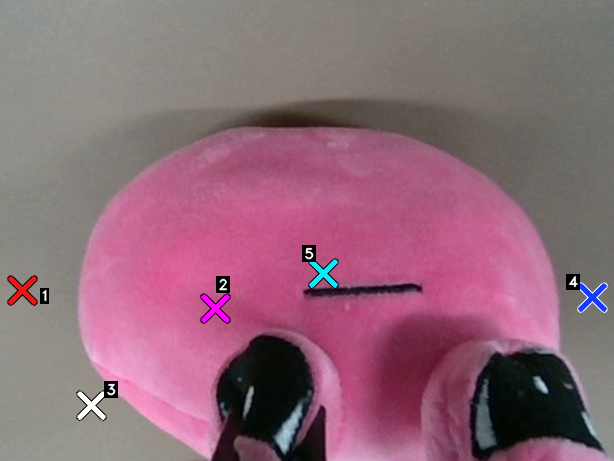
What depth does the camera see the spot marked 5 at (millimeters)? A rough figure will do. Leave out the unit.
192

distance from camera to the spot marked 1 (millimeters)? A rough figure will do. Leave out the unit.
328

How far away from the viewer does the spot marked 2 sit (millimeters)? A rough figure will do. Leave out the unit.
191

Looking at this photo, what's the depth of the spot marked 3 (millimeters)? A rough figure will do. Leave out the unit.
366

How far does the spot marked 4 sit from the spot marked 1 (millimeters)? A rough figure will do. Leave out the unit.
313

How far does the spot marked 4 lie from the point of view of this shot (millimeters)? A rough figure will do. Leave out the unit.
334

